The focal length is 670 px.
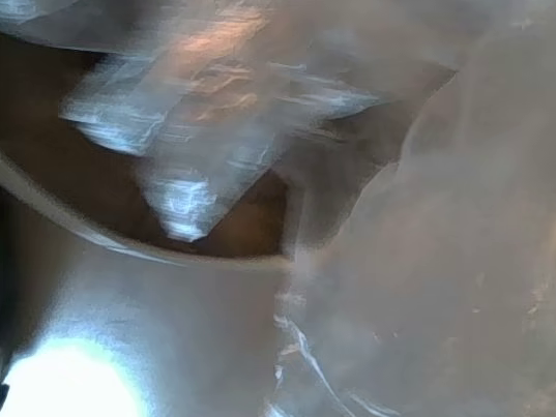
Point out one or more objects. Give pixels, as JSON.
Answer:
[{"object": "trash bag", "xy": [460, 292]}]

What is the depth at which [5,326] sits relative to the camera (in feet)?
2.579

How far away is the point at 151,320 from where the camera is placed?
2.544ft

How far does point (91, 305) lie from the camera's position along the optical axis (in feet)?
2.530

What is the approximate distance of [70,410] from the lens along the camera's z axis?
85.5 cm

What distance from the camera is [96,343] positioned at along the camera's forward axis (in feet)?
2.590

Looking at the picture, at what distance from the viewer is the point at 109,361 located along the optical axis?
2.649 feet

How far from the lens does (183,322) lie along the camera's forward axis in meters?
0.771

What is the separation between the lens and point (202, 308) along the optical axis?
29.82 inches
